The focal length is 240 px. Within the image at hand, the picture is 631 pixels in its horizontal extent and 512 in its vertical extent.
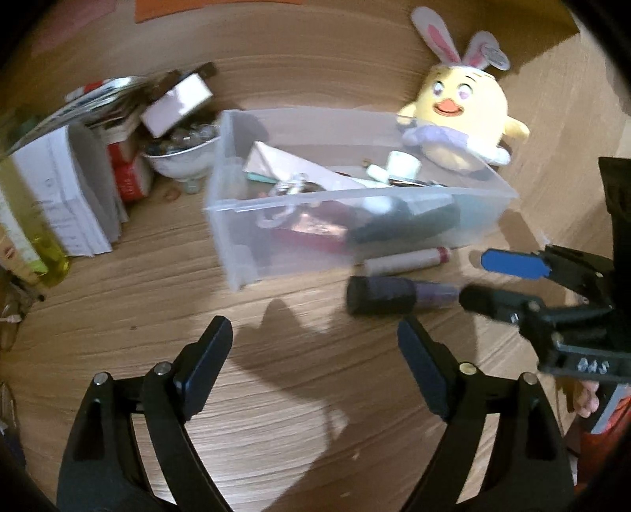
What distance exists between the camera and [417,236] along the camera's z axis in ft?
0.587

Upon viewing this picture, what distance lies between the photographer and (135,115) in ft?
0.534

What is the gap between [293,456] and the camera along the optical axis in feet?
0.325

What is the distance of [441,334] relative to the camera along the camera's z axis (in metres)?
0.156

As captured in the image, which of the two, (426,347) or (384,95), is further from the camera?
(384,95)

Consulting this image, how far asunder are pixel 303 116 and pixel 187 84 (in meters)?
0.130

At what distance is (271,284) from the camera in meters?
0.172

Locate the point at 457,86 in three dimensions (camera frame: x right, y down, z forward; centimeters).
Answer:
(19.6, -23.1, 23.0)

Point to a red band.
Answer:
(444,254)

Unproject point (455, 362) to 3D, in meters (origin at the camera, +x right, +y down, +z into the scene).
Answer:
(0.051, 0.040, 0.072)

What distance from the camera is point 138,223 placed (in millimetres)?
200

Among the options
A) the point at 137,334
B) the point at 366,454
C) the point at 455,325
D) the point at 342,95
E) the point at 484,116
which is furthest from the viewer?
the point at 342,95

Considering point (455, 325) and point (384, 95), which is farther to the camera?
point (384, 95)

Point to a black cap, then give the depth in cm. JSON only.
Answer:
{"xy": [398, 295], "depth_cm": 15.0}

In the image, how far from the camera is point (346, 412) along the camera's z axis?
0.119 meters

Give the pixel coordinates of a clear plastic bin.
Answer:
[394, 221]

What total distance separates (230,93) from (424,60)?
31.9 centimetres

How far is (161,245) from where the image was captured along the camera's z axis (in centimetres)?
18.5

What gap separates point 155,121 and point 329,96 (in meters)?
0.241

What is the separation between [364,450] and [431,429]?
4.6 cm
